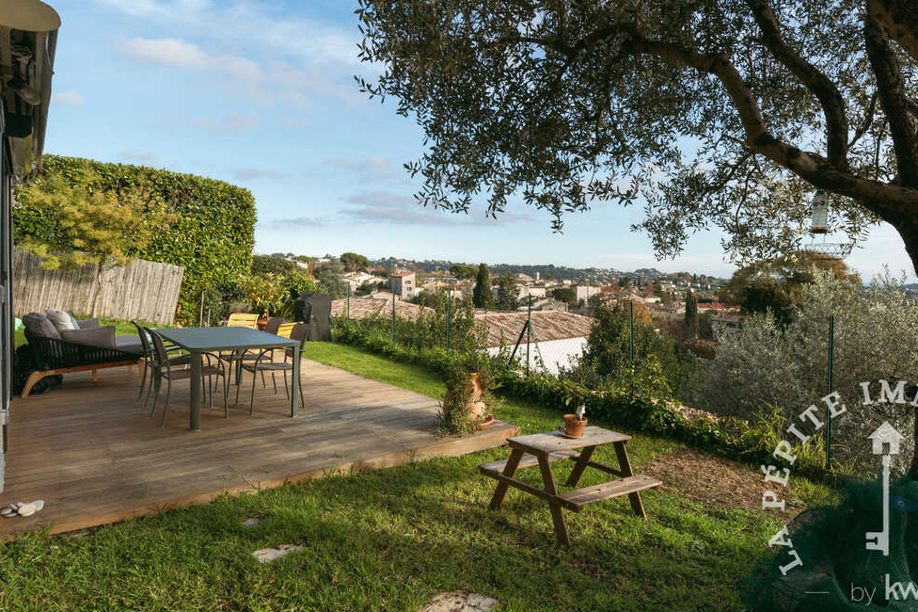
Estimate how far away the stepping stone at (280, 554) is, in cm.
348.8
